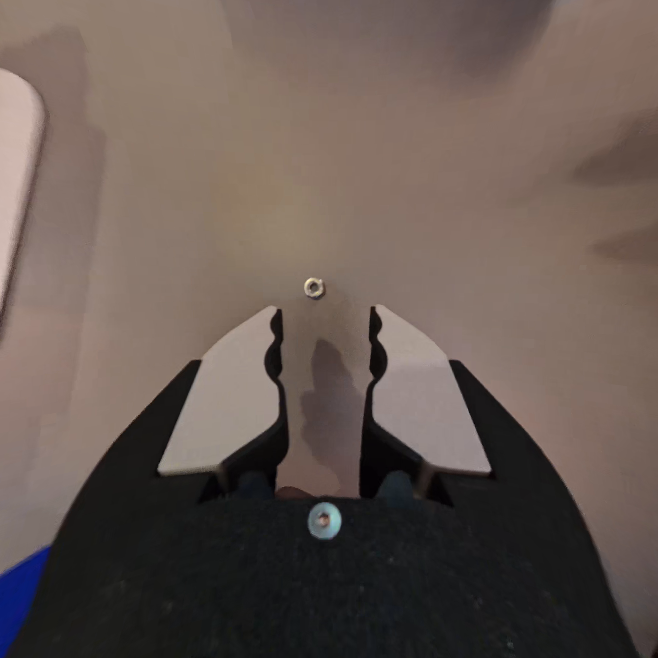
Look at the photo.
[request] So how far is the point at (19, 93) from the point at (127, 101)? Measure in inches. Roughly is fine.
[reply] 3
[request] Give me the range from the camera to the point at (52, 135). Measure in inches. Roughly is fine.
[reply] 8
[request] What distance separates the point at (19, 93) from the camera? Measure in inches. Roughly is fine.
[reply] 8
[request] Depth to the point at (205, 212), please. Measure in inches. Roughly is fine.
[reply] 8
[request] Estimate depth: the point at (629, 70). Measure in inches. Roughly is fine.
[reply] 7
